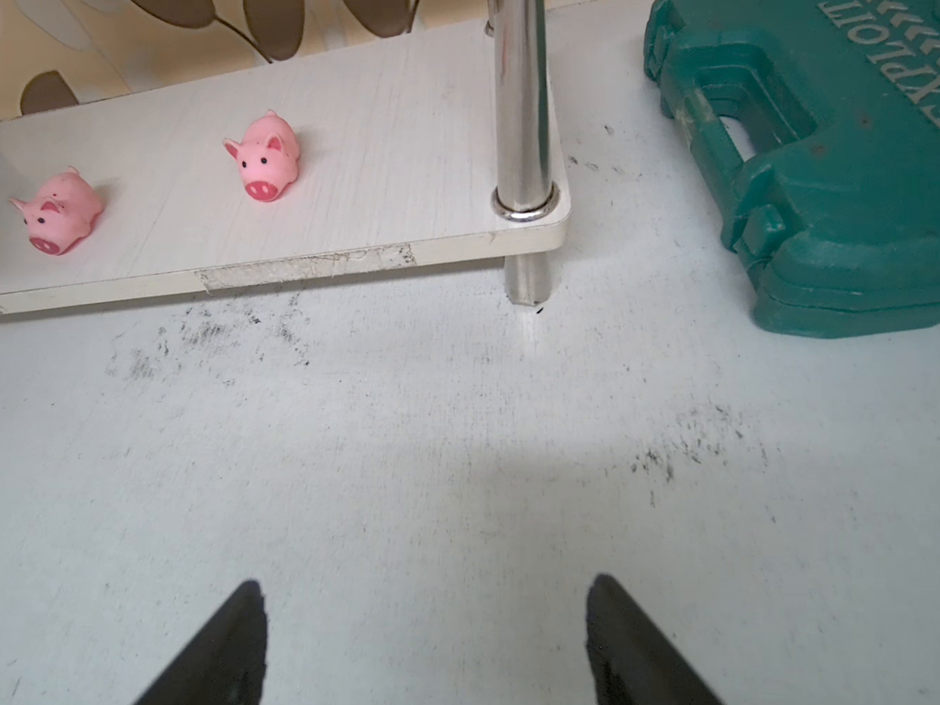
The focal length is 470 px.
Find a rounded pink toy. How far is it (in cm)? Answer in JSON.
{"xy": [267, 151], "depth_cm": 26.3}
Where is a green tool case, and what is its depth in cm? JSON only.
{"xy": [887, 56], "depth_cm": 23.0}
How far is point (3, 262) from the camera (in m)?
0.317
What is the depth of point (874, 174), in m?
0.197
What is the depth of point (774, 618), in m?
0.174
